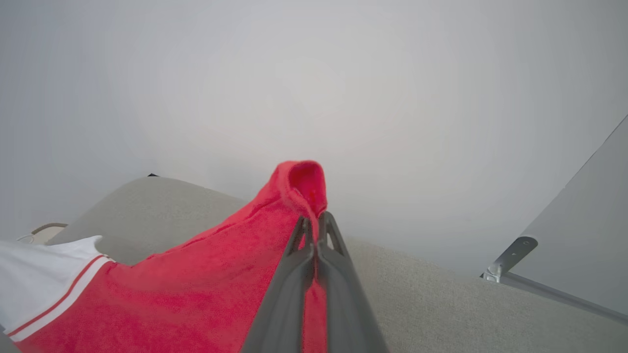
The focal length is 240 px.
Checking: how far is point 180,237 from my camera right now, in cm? Approximately 43.0 cm
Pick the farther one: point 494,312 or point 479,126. Point 479,126
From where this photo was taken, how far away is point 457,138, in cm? Approximately 42.9 cm
